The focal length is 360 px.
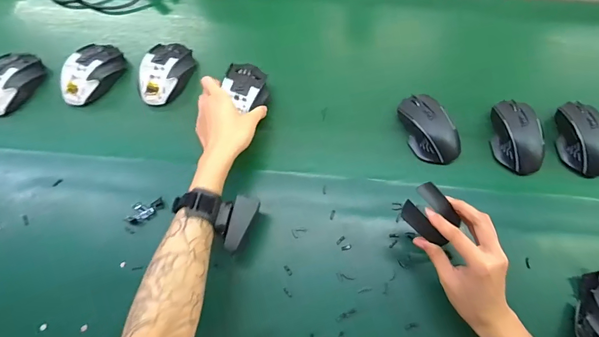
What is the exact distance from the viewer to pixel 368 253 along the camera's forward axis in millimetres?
474

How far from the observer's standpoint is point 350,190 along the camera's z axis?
0.518 m

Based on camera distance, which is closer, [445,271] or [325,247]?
[445,271]

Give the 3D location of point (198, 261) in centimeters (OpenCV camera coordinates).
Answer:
(-10.8, 10.2, 41.3)

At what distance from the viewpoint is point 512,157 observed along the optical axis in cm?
49.2

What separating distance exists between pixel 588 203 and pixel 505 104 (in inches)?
7.30

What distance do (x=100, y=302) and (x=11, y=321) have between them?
0.345 feet

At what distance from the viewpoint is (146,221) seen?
1.725 ft

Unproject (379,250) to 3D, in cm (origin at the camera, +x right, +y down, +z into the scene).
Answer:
(10.9, 10.9, 47.3)

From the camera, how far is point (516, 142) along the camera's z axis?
48.3 centimetres

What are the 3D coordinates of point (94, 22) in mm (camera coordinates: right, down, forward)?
(-367, -267, 689)

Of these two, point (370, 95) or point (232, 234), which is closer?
point (232, 234)

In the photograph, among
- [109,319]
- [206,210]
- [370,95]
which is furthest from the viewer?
[370,95]

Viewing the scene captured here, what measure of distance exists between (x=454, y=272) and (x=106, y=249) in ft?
1.460

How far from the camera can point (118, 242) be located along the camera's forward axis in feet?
1.693

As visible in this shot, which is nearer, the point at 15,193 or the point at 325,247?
the point at 325,247

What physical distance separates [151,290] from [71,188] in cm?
26.9

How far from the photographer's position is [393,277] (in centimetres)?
45.8

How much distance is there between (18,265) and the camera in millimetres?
525

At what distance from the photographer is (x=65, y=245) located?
526 millimetres

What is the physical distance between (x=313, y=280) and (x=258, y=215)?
0.382ft

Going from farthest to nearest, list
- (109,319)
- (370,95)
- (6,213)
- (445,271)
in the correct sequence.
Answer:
(370,95)
(6,213)
(109,319)
(445,271)

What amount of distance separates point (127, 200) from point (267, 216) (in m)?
0.199
